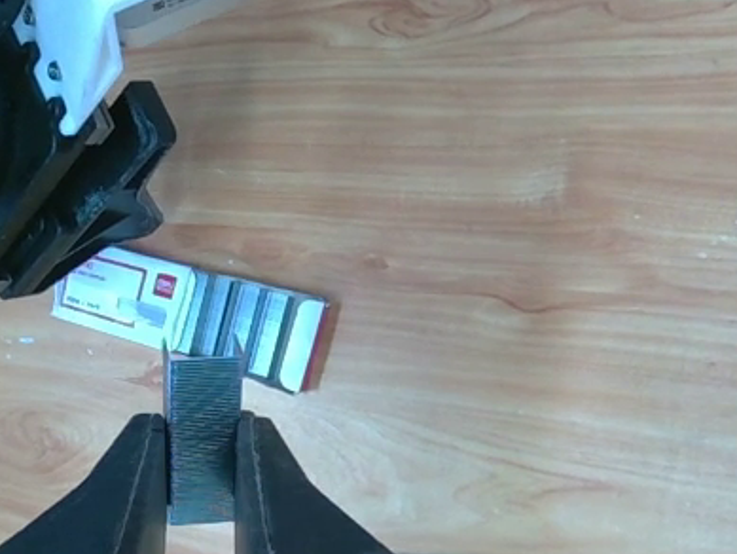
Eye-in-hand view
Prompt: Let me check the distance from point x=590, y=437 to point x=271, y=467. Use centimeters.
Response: ~22.1 centimeters

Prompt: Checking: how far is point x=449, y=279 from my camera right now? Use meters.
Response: ~0.328 meters

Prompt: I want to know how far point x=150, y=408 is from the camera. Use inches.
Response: ~14.0 inches

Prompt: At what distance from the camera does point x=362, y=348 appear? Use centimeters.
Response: ~33.4 centimeters

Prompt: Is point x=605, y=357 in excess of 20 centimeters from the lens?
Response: yes

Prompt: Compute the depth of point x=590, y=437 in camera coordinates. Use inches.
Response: ~12.2 inches

